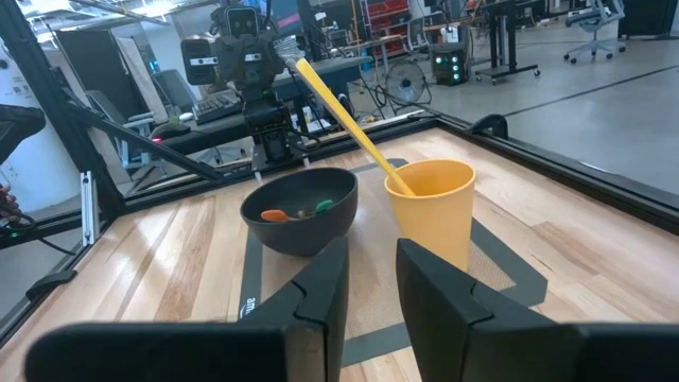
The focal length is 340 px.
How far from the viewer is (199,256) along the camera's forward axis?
1.594ft

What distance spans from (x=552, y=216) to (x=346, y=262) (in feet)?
1.249

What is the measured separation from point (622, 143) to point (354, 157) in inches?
98.52

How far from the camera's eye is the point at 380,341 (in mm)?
291

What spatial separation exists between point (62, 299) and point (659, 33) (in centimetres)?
651.3

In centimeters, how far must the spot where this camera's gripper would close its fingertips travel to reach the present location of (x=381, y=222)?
35.5

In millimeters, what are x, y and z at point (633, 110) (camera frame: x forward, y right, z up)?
(2789, 2384, 676)

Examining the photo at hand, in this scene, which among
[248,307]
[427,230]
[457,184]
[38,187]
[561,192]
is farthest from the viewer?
[38,187]

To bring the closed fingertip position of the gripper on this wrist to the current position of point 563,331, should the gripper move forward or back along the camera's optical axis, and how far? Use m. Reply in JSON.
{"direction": "back", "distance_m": 0.071}

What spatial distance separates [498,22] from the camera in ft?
15.265

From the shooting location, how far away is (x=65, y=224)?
27.27 inches

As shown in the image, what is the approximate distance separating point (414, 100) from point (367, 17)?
1.381 metres

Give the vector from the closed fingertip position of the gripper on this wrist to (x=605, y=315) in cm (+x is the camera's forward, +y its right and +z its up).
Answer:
(15.5, 19.3, -7.6)

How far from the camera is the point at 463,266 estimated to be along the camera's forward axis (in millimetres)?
331

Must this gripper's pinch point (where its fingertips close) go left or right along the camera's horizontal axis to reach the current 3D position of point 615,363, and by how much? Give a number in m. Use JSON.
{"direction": "right", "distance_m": 0.019}

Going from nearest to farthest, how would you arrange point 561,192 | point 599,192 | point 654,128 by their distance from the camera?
1. point 599,192
2. point 561,192
3. point 654,128

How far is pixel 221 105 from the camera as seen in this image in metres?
1.139

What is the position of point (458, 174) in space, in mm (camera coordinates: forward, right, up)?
(327, 111, 18)

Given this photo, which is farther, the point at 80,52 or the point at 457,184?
the point at 80,52

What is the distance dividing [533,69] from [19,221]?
210.88 inches

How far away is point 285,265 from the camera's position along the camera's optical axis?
421mm

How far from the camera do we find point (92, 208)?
64.4cm

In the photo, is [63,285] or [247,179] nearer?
[63,285]

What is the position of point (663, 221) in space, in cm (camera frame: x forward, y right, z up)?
(33.2, 31.2, -2.7)

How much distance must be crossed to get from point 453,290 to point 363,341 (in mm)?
248

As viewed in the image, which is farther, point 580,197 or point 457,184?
point 580,197

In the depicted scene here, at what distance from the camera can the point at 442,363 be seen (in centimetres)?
7.1
